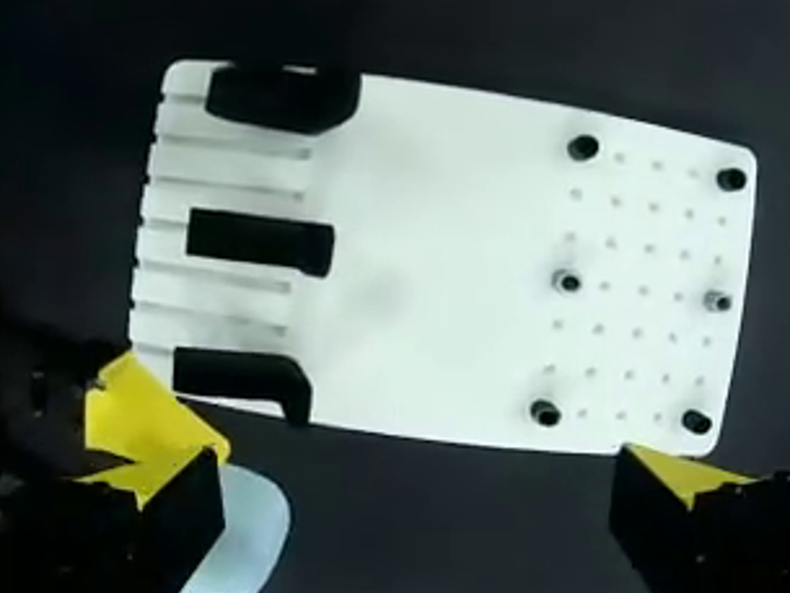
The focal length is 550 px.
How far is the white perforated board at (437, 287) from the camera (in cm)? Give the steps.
Real size ~ 15.7 cm
Edge pixels: (415, 436), (468, 93)
Size in the image = sqrt((468 - 415)**2 + (436 - 93)**2) = 347 px
Distance = focal length * real size / size in the image = 550 * 15.7 / 347 = 24.9 cm
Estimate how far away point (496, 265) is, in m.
0.240
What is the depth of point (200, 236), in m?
0.210
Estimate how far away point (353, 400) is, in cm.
23.9
